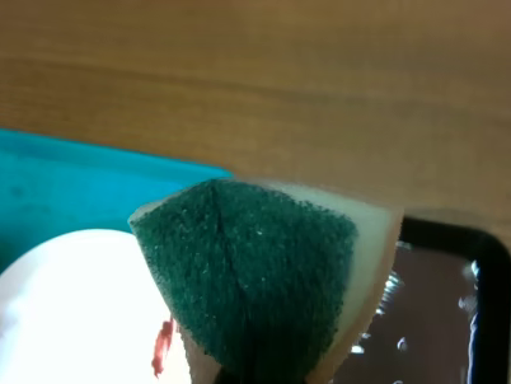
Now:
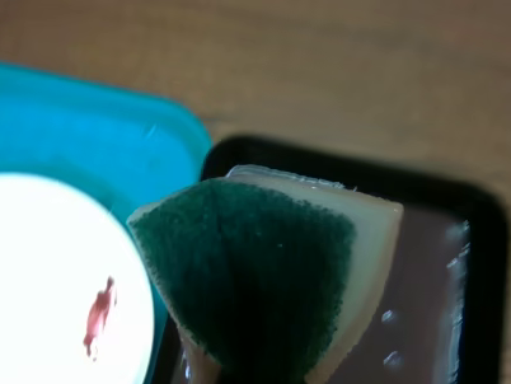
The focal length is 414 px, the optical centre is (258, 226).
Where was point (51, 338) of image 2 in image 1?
[127, 360]
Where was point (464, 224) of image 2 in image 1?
[472, 264]
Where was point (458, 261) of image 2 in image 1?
[468, 297]
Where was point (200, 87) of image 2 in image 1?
[245, 155]
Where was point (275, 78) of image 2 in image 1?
[306, 144]
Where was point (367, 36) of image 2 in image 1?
[385, 105]
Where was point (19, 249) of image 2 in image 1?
[104, 288]
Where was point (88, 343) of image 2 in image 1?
[155, 365]
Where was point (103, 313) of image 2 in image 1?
[167, 339]
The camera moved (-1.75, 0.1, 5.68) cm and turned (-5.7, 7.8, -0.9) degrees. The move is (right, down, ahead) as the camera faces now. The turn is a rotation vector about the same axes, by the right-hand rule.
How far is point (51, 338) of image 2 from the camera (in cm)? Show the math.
In image 1: (127, 360)
Lens distortion: small
Corrected for the turn = (127, 360) rotated by (5.7, -7.8, 0.9) degrees = (65, 319)
Shift in y = 319 - 338 = -19 px
Pixels from centre = 319 - 226 = 93 px
Depth = (focal length * move down - pixels from centre * move ahead) / shift = (414 * 0.1 - 93 * 5.68) / (-19) = (41.4 - 528.24) / (-19) = -486.84 / (-19) = 25.6 cm
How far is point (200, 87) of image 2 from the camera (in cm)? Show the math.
In image 1: (245, 155)
Lens distortion: small
Corrected for the turn = (245, 155) rotated by (5.7, -7.8, 0.9) degrees = (188, 110)
Shift in y = 110 - 87 = 23 px
Pixels from centre = 110 - 226 = -116 px
Depth = (focal length * move down - pixels from centre * move ahead) / shift = (414 * 0.1 - (-116) * 5.68) / 23 = (41.4 - (-658.88)) / 23 = 700.28 / 23 = 30.4 cm
